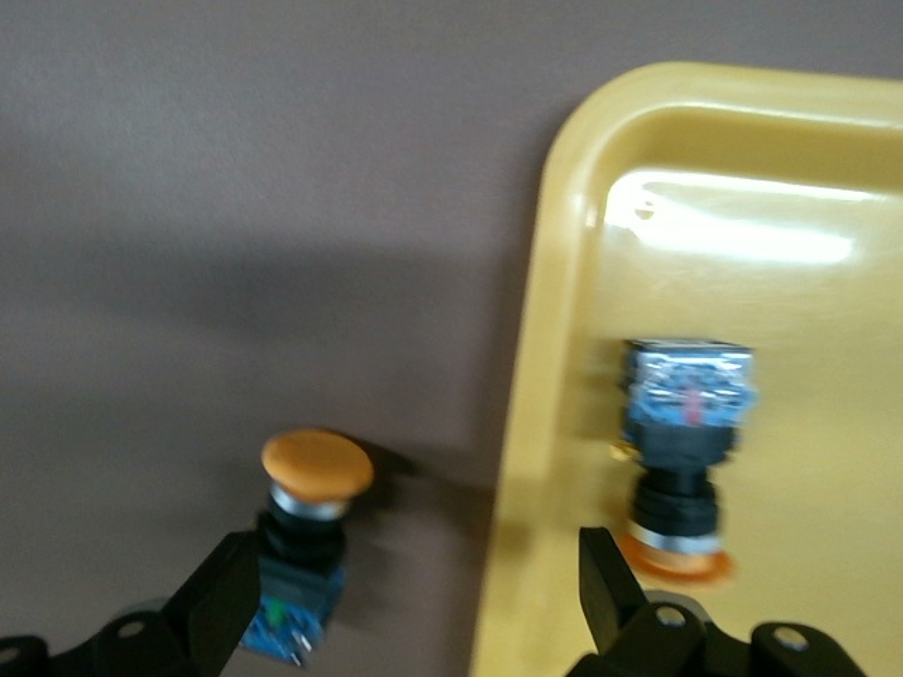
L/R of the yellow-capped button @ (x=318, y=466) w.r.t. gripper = left
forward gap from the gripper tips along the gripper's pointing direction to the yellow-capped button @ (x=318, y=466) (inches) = 1
